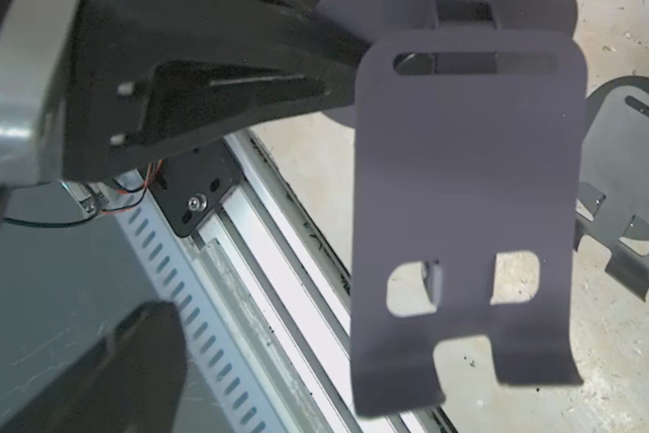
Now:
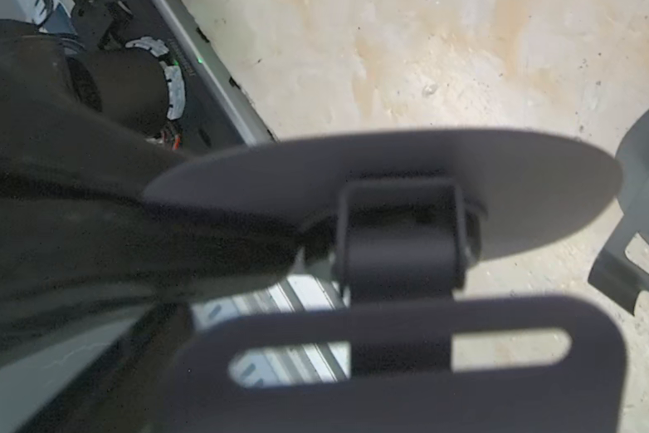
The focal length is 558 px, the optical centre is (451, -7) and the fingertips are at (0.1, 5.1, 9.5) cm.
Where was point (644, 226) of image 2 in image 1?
[585, 179]
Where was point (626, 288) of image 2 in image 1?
[572, 235]
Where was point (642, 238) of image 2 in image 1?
[584, 190]
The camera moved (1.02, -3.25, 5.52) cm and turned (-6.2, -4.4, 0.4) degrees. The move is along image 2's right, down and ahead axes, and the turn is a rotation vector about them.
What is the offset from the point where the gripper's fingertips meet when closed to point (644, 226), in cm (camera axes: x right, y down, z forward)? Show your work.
Same point in image 1: (585, 179)
Lens distortion: small
Corrected for the turn = (585, 179) rotated by (6.2, 4.4, -0.4) degrees = (628, 116)
Disparity in y = 116 - 226 = -110 px
Pixels from centre = 116 - (-7) = 123 px
Depth = (focal length * move down - pixels from centre * move ahead) / disparity = (558 * (-3.25) - 123 * 5.52) / (-110) = (-1813.5 - 678.96) / (-110) = -2492.46 / (-110) = 22.7 cm
Right of the camera: about 7.8 cm
Down from the camera: about 8.7 cm
From the fingertips = (right, down, depth) - fingertips = (7.8, 8.7, 22.7) - (0.1, 5.1, 9.5) = (7.7, 3.6, 13.2) cm
Would closing now pinch that exact spot? no
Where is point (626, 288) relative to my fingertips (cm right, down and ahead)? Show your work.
Same point in image 1: (572, 235)
Lens distortion: small
Corrected for the turn = (572, 235) rotated by (6.2, 4.4, -0.4) degrees = (613, 169)
Disparity in y = 169 - 288 = -119 px
Pixels from centre = 169 - (-7) = 176 px
Depth = (focal length * move down - pixels from centre * move ahead) / disparity = (558 * (-3.25) - 176 * 5.52) / (-119) = (-1813.5 - 971.52) / (-119) = -2785.02 / (-119) = 23.4 cm
Right of the camera: about 7.3 cm
Down from the camera: about 11.5 cm
From the fingertips = (right, down, depth) - fingertips = (7.3, 11.5, 23.4) - (0.1, 5.1, 9.5) = (7.2, 6.4, 13.9) cm
Would closing now pinch that exact spot? no
